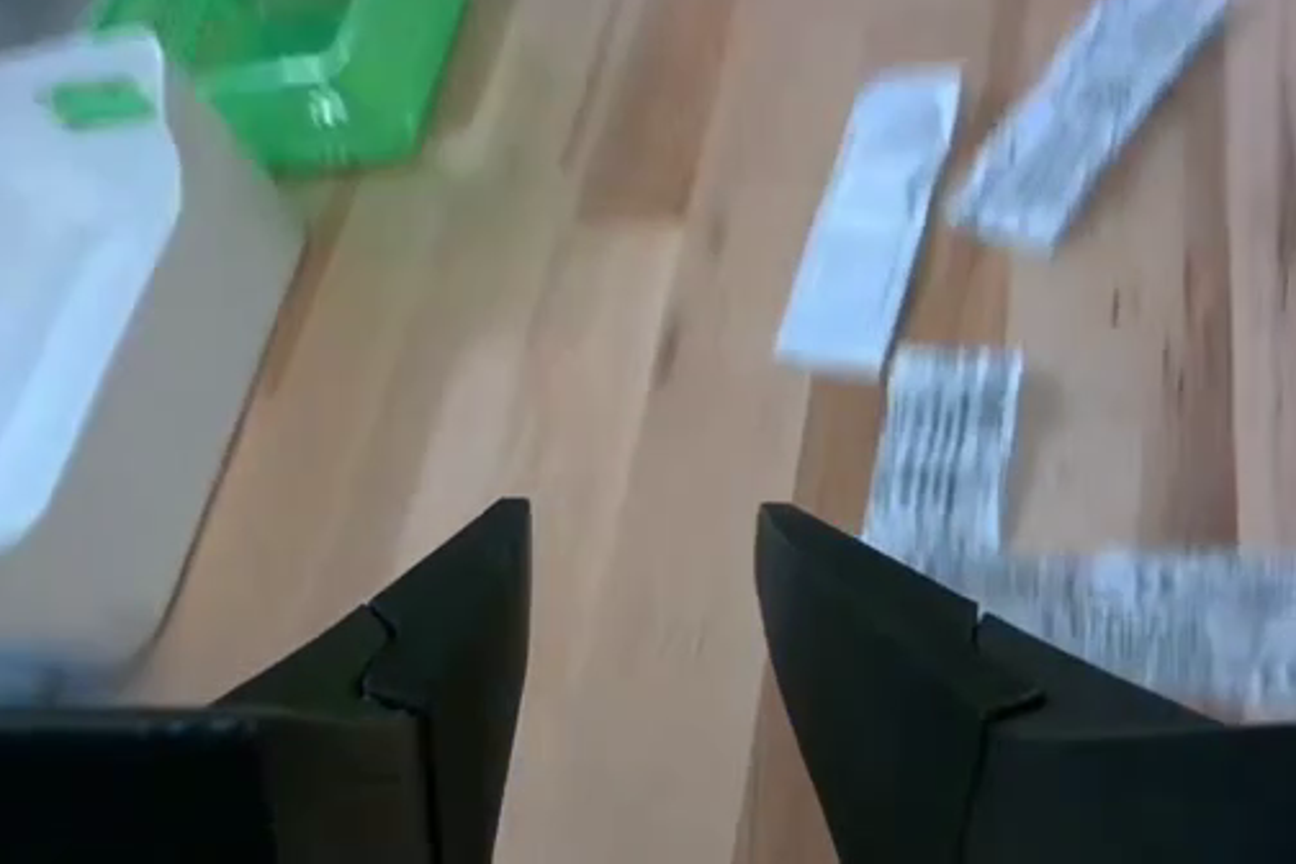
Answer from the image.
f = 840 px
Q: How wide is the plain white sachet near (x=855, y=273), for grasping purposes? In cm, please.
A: 2.8
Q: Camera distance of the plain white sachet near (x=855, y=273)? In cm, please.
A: 22.1
